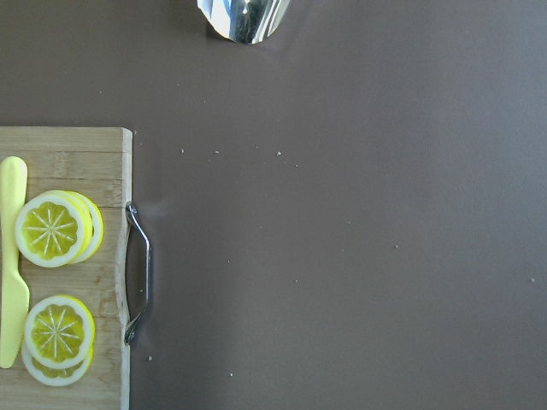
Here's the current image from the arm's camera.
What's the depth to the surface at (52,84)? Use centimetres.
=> I'd say 33.8 cm.
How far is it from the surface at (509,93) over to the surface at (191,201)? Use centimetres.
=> Looks like 27.1 cm.
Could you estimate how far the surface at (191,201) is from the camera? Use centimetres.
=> Its depth is about 33.1 cm.
